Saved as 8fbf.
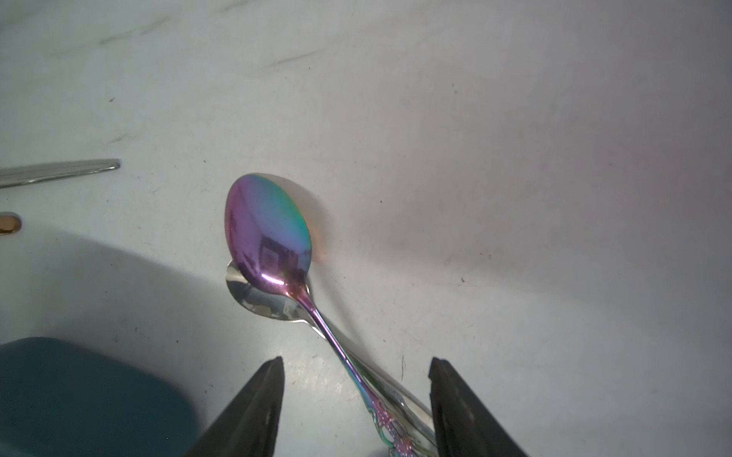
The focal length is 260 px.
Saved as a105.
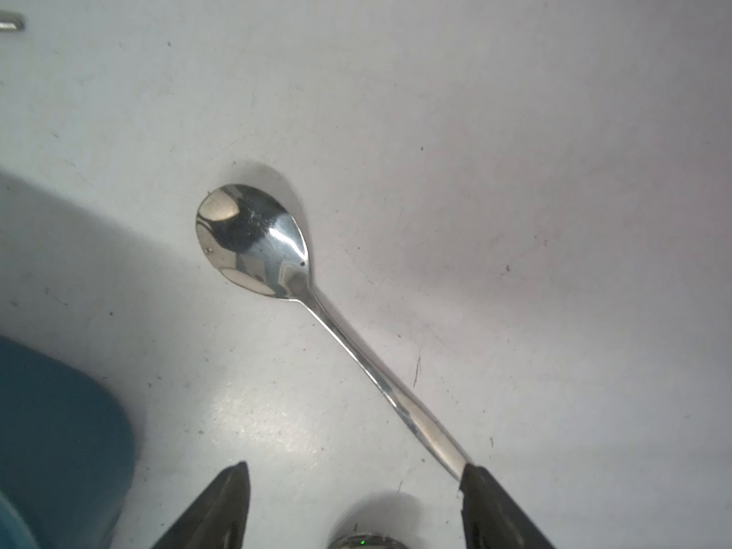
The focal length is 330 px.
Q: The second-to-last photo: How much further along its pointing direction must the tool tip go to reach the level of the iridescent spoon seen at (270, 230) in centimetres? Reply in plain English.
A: Approx. 5 centimeters.
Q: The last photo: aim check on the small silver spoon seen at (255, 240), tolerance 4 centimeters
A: no
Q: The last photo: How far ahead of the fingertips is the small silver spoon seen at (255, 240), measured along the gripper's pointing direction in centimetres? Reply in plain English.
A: Around 7 centimeters to go.
